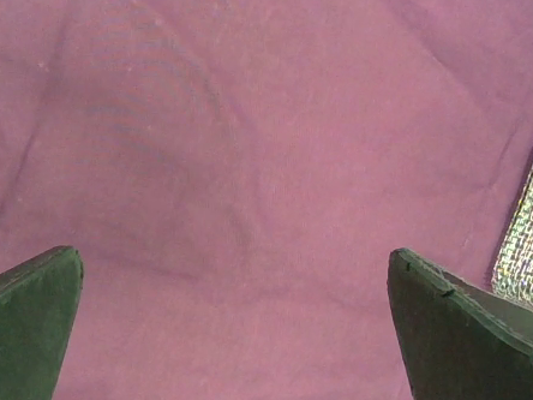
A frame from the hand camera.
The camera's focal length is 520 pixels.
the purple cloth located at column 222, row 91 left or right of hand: left
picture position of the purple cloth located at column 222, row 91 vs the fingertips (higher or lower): higher
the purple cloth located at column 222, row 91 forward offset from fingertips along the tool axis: 139 millimeters
